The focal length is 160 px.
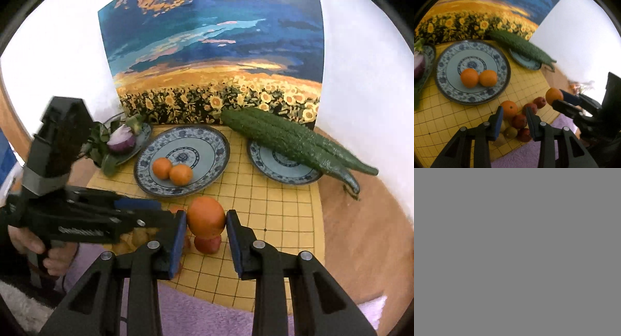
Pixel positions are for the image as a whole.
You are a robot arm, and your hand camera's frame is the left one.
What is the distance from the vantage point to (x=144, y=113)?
0.381 metres

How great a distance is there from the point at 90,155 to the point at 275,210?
37.9 cm

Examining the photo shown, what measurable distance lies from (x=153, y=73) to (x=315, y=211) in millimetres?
407

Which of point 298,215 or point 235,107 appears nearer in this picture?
point 298,215

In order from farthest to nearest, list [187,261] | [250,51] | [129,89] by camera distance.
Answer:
[129,89], [250,51], [187,261]

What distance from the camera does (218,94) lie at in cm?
29.8

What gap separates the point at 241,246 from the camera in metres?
0.077

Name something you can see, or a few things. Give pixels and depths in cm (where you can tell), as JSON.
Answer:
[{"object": "halved purple onion", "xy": [121, 141], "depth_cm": 28.0}, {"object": "wooden bench", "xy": [349, 220]}, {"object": "yellow grid mat", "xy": [272, 212], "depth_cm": 20.1}]

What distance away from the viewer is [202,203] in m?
0.120

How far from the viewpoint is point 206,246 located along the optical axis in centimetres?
16.3

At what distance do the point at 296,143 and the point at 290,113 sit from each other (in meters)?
0.112

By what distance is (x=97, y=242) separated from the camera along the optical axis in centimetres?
8.6

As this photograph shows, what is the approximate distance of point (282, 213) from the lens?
0.645ft

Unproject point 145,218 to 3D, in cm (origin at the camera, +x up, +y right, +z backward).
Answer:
(-4.2, -5.8, -13.7)

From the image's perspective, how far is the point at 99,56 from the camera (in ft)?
0.931

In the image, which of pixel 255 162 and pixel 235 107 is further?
pixel 235 107

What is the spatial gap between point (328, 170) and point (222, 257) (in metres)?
0.191

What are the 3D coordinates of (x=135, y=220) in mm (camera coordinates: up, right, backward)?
(-42, -64, -127)
